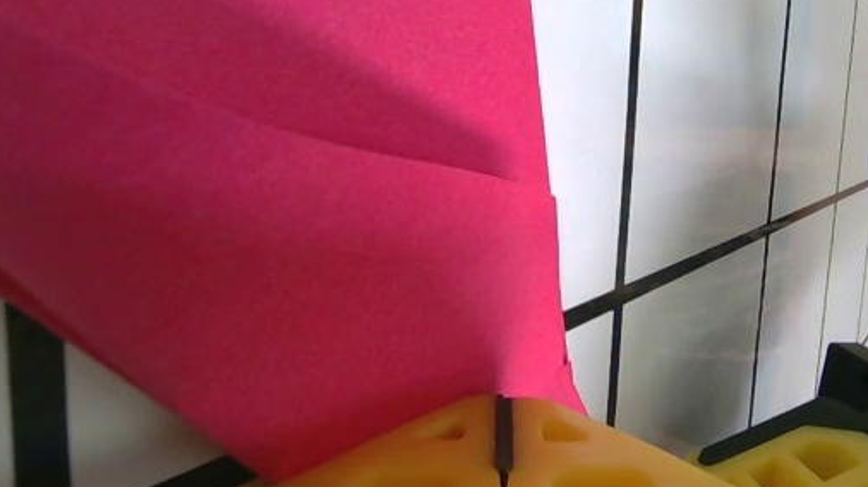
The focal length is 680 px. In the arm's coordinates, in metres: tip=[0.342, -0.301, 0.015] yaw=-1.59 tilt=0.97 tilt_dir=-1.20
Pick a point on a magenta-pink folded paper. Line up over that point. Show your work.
Magenta-pink folded paper: pixel (259, 112)
Going straight down, the gripper lands at: (473, 419)
Error right in the picture ≈ -0.033 m
Error up in the picture ≈ 0.044 m
Picture right, in the arm's axes = (cos(yaw), sin(yaw)) = (cos(-1.59), sin(-1.59)) = (-0.019, -1.000)
Picture up, in the arm's axes = (-sin(yaw), cos(yaw)) = (1.000, -0.019)
Move = error right · picture right + error up · picture up = -0.033 · (-0.019, -1.000) + 0.044 · (1.000, -0.019) = (0.045, 0.032) m
New position = tip + move = (0.342, -0.301) + (0.045, 0.032) = (0.387, -0.269) m
Distance to move = √(0.045² + 0.032²) = 0.055 m
Lined up to begin with (within 0.02 m)? 0.055 ≥ 0.02, so no
